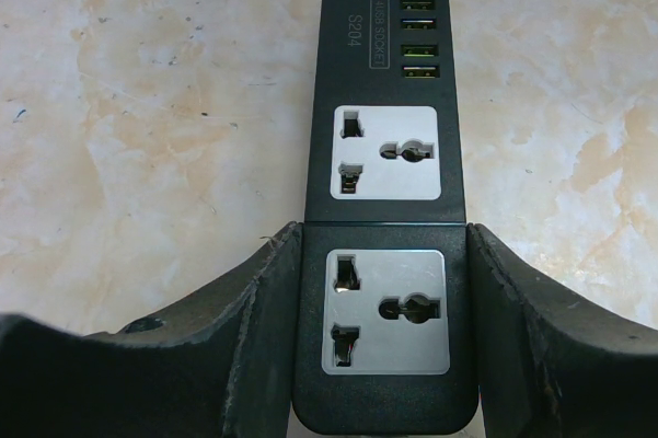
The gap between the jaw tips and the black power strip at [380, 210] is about 1.2 cm.
